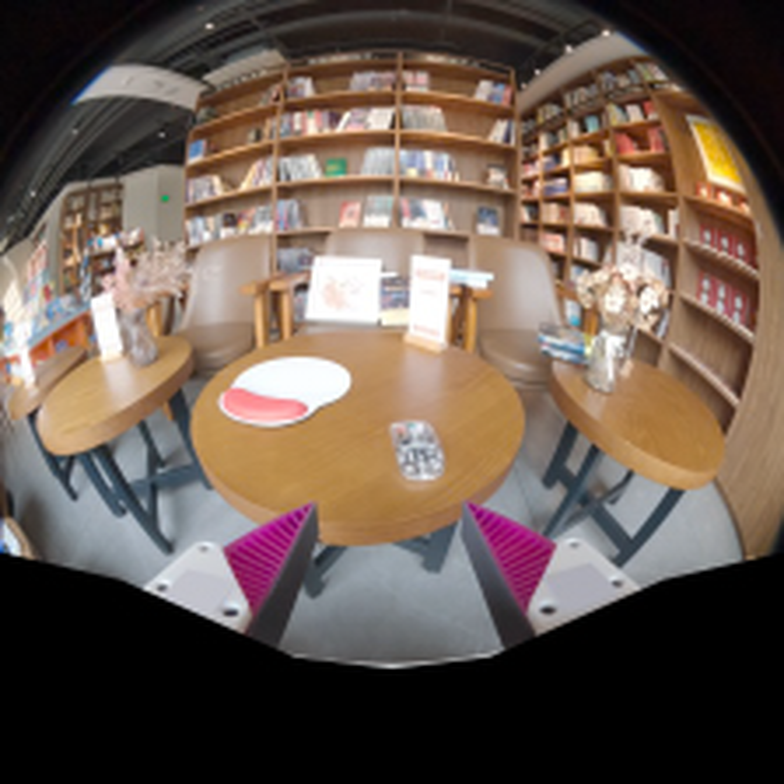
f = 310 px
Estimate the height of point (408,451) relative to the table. Measured up from the table, point (408,451) is at 0.018 meters.
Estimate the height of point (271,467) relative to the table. Point (271,467) is 0.000 meters above the table.
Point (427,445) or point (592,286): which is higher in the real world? The one that's higher is point (592,286).
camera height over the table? The camera is 0.278 meters above the table.
